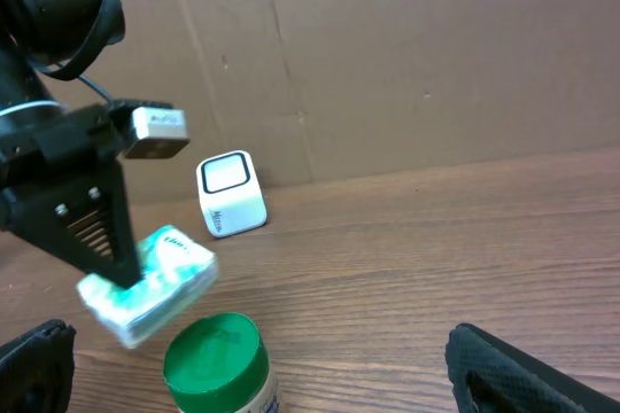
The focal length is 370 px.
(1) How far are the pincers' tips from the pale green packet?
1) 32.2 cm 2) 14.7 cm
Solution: 2
